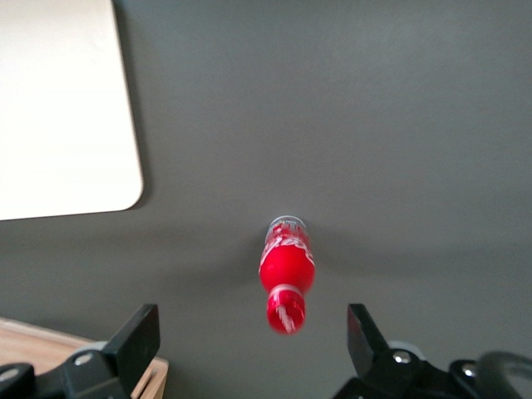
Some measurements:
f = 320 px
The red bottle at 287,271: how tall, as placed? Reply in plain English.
It's 18.6 cm tall.
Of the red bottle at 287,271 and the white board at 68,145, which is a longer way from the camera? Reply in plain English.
That would be the white board.
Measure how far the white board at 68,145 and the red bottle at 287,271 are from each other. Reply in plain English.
Looks like 30.6 cm.
